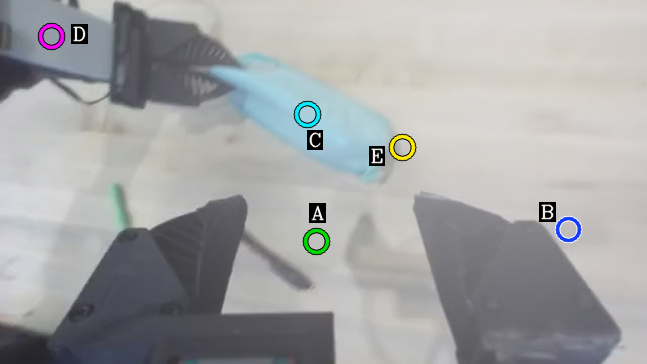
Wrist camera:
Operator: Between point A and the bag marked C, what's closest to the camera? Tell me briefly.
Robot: The bag marked C is the nearer one.
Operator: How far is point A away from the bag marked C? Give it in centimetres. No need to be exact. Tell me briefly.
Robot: I get 16 centimetres.
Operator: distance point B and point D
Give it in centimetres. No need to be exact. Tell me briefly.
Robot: About 53 centimetres.
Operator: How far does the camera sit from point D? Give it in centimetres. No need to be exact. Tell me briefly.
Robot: Roughly 32 centimetres.
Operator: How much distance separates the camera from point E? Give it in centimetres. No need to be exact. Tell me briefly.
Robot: It's roughly 44 centimetres from the lens.
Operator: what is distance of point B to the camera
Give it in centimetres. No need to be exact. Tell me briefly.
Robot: Somewhere near 39 centimetres.
